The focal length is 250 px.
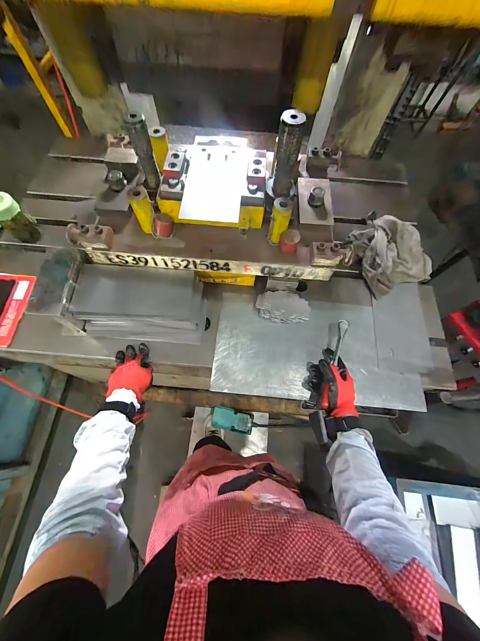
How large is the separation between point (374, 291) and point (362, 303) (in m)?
0.048

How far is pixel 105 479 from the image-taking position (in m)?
0.354

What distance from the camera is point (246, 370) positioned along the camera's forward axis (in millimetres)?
609

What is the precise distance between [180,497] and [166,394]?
897 mm

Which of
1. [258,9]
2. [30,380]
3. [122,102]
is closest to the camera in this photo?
[258,9]

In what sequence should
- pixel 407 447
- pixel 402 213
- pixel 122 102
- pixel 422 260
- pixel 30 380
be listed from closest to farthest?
pixel 422 260 < pixel 122 102 < pixel 402 213 < pixel 30 380 < pixel 407 447

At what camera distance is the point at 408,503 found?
112.0 centimetres

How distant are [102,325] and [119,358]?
3.52 inches

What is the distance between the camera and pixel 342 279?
27.76 inches

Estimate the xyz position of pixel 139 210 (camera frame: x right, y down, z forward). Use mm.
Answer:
(-214, -233, 536)

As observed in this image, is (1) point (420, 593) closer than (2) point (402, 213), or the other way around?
(1) point (420, 593)

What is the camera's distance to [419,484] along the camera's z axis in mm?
822

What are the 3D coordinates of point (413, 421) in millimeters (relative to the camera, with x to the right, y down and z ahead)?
(1065, 623, 1557)

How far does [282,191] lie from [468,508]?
148.0 centimetres

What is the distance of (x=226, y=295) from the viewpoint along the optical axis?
2.255 feet

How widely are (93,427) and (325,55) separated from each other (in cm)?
61.4

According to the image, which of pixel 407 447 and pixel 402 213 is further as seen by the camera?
pixel 407 447

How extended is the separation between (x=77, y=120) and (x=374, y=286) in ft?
4.342

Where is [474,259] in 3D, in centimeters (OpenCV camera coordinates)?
(200.1, -52.0, 216.2)

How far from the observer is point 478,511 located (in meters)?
1.069

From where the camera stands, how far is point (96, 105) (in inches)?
32.68

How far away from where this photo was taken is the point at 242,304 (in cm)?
68.5

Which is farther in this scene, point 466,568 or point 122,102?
point 466,568
